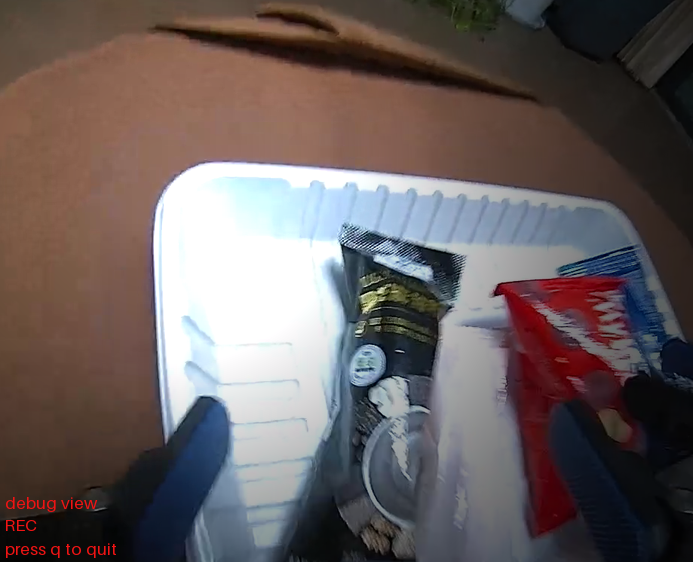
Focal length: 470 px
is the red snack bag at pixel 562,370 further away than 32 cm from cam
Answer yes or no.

No.

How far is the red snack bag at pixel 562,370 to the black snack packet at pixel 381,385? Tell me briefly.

~7.8 cm

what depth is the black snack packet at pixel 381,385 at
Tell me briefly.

The camera is 17.6 cm from the black snack packet at pixel 381,385.

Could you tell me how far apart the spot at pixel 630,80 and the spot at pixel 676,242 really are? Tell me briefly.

I'd say 219.3 cm.

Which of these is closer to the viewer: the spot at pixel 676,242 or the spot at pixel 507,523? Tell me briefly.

The spot at pixel 507,523, by the look of it.

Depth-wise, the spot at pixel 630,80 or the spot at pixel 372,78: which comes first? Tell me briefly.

It looks like the spot at pixel 372,78 is nearer.

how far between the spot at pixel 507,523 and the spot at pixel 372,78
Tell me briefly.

The distance is about 29.0 cm.

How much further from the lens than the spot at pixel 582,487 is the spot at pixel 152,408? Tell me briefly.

Close to 8.7 cm.

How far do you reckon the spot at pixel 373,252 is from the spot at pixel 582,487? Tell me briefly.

Around 13.9 cm, point to point.

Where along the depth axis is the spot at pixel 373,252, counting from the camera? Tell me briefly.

That's 20.2 cm.

